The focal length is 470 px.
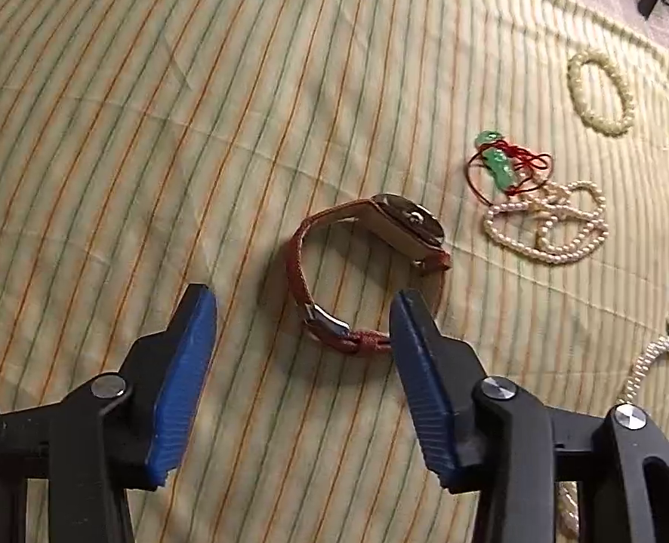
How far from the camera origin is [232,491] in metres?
0.154

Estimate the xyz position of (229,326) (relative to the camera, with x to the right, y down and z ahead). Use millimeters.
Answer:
(-37, 21, 163)

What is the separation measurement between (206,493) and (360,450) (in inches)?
2.32

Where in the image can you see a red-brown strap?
(295, 273)

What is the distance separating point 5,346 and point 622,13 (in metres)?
0.450

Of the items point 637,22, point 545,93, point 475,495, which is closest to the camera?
point 475,495

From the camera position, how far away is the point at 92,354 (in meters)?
0.148

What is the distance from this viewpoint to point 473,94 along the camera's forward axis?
0.216m

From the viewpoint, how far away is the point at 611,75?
255 millimetres

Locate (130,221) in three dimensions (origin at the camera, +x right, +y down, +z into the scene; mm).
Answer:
(-75, -17, 159)

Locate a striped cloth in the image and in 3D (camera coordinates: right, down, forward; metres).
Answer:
[72,82], at (-0.108, -0.074, 0.157)

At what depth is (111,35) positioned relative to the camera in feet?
0.541

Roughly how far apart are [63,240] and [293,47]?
129 millimetres

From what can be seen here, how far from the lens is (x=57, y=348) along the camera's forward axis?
0.144 metres

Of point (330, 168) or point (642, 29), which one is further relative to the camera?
point (642, 29)

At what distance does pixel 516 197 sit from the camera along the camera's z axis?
21.1 centimetres

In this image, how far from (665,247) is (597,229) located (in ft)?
0.219

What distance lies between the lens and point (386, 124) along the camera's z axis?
7.66 inches

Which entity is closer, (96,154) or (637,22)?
(96,154)
